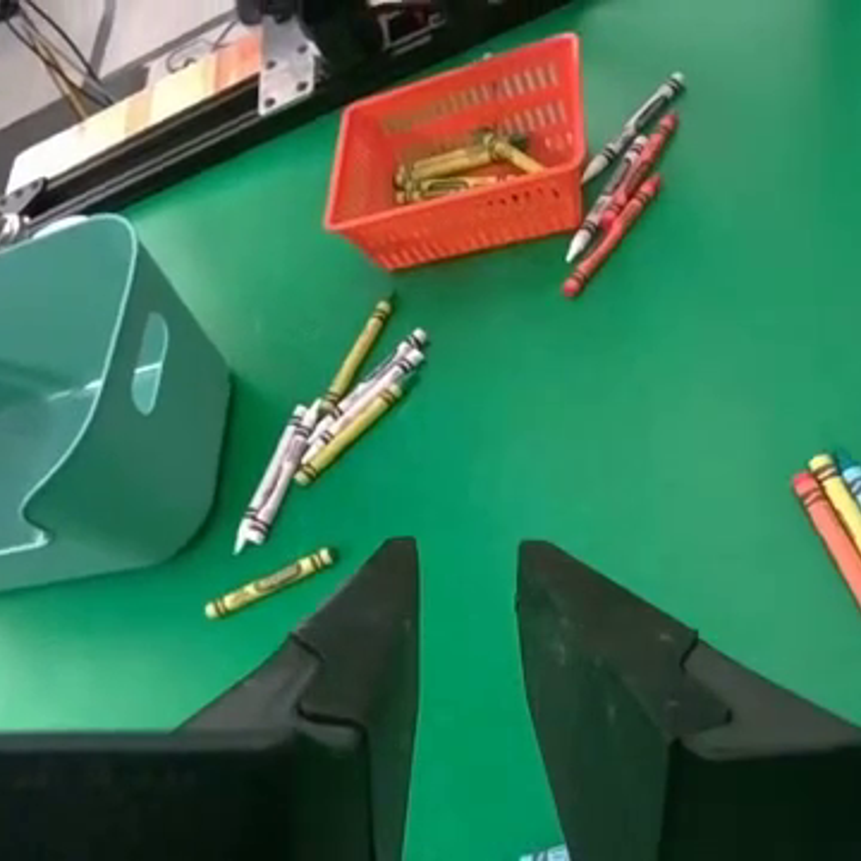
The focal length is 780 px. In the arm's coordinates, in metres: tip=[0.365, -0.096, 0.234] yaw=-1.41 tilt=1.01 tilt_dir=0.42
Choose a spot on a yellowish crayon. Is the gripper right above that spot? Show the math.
Yellowish crayon: pixel (819, 465)
Going straight down, the gripper lands at: (670, 821)
Error right in the picture ≈ 0.087 m
Error up in the picture ≈ 0.127 m
Picture right, in the arm's axes = (cos(yaw), sin(yaw)) = (cos(-1.41), sin(-1.41)) = (0.160, -0.987)
Picture up, in the arm's axes = (-sin(yaw), cos(yaw)) = (0.987, 0.160)
Move = error right × picture right + error up × picture up = 0.087 × (0.160, -0.987) + 0.127 × (0.987, 0.160) = (0.139, -0.066) m
Target = tip + move = (0.365, -0.096) + (0.139, -0.066) = (0.504, -0.162) m
Length of the move = √(0.139² + (-0.066)²) = 0.154 m
Lined up (within 0.02 m)? 0.154 ≥ 0.02, so no
